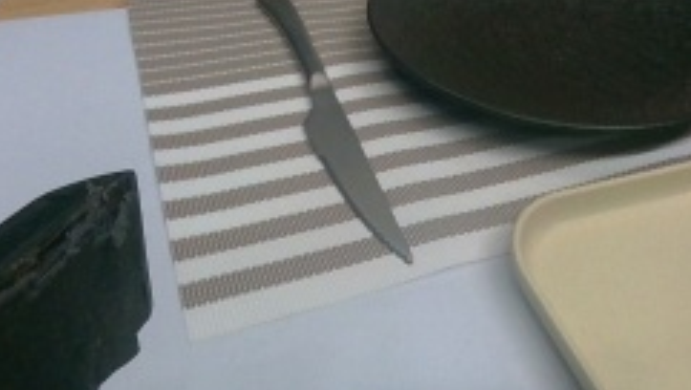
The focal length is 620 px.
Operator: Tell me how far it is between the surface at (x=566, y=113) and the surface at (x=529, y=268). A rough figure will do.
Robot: Somewhere around 4 inches.
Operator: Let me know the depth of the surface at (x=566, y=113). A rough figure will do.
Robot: It's roughly 11 inches from the lens.
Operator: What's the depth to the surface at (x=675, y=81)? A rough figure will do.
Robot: Looks like 12 inches.
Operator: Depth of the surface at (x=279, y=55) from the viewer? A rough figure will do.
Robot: I'd say 14 inches.
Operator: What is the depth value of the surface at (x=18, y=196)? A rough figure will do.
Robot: It's 10 inches away.
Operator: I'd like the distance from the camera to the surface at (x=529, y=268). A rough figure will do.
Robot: 9 inches from the camera.
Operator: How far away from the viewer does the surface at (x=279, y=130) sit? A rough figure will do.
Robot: It's roughly 12 inches from the lens.
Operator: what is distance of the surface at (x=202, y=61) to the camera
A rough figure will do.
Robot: Depth: 13 inches.
